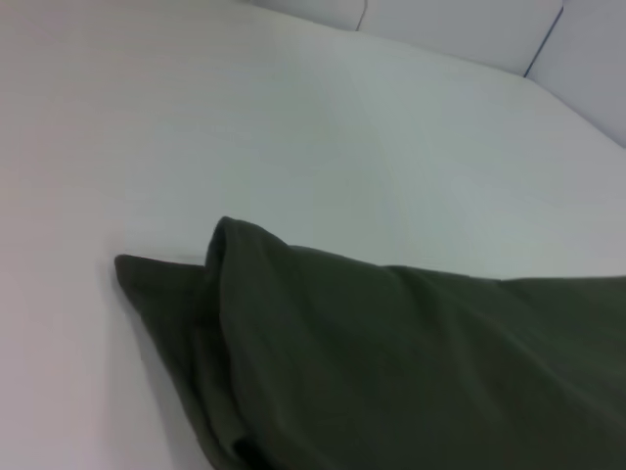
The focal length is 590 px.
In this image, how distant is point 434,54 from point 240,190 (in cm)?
65.5

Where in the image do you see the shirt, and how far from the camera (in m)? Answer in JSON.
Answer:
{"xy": [391, 363], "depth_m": 0.301}

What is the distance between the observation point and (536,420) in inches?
12.85

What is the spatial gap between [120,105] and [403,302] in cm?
27.1

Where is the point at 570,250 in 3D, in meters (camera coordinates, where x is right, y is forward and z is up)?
(0.236, 0.537, -0.010)

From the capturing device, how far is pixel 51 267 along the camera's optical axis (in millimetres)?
299

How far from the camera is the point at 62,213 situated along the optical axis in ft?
1.099

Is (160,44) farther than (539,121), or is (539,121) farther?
(539,121)

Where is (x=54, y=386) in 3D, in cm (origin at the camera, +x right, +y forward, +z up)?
(-10.4, 24.7, -6.1)

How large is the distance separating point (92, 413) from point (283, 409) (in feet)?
0.262

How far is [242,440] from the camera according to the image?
24.9 cm

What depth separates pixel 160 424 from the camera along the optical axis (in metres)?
0.250

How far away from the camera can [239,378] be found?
0.266 metres

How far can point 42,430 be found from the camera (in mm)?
230

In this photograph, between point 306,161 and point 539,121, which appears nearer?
point 306,161

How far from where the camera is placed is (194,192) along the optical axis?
39.8cm

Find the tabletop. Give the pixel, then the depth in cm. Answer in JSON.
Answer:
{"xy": [294, 117], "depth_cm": 56.0}

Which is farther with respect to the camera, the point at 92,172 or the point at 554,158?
the point at 554,158

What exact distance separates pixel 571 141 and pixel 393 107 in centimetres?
30.7
